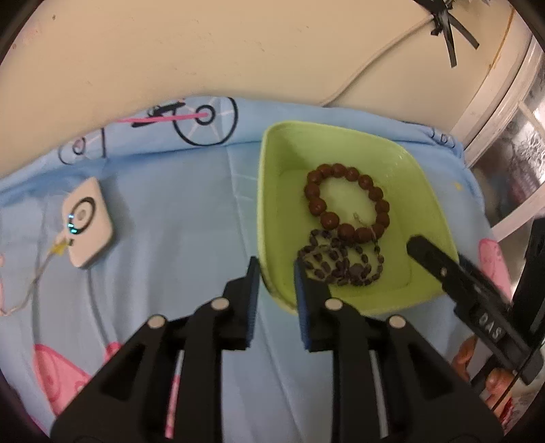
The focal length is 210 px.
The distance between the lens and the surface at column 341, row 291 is 6.2 inches.
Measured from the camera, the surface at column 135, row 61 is 5.2 inches away.
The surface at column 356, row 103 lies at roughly 10.1 inches from the camera.
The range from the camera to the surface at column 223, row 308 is 2.9 inches.
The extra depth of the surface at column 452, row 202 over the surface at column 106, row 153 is 3.3 inches.
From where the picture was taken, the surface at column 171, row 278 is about 5.8 inches away.
